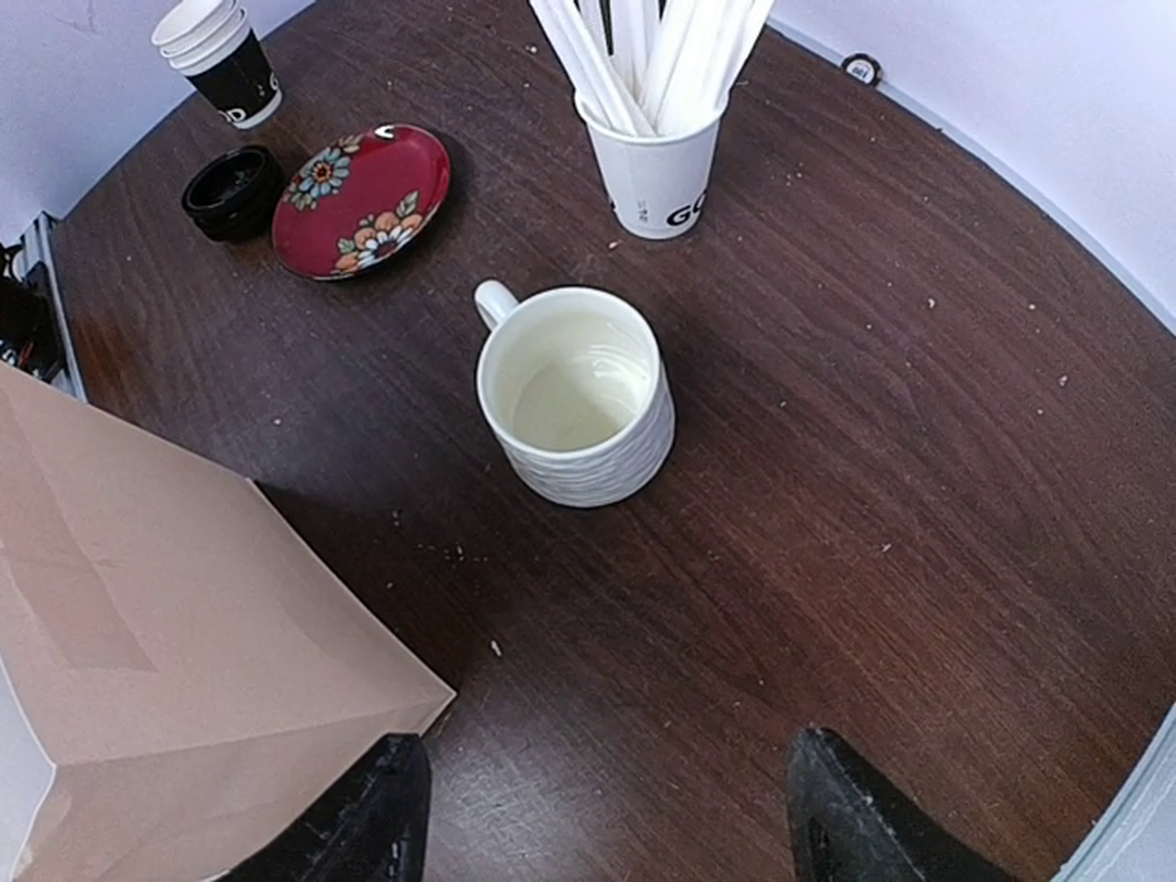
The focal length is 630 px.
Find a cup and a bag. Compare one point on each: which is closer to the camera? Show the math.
Cup: at (574, 390), depth ≈ 36.0 cm
Bag: at (197, 678), depth ≈ 15.1 cm
Comparison: 15.1 < 36.0
Closer: bag
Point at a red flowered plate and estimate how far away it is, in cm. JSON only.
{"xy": [370, 192], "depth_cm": 45.4}
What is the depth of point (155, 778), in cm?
11.2
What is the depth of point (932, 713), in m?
0.298
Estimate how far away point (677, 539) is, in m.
0.349
